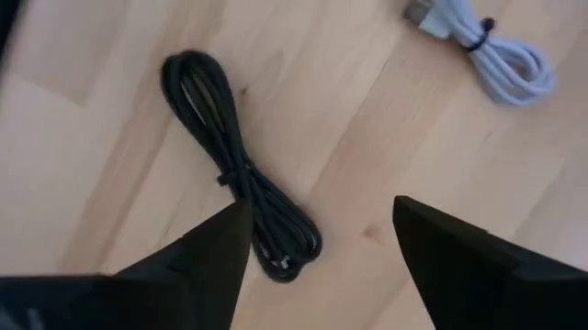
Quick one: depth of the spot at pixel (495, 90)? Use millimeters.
The camera is 180 millimeters from the spot at pixel (495, 90).

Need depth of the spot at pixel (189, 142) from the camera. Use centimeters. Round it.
The depth is 18 centimeters.

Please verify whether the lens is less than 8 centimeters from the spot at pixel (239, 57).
No.

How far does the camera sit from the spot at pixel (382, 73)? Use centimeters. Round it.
Estimated at 18 centimeters.

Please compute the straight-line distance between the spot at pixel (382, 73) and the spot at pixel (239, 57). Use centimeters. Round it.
Straight line: 8 centimeters.

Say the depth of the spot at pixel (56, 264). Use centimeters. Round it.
Approximately 20 centimeters.

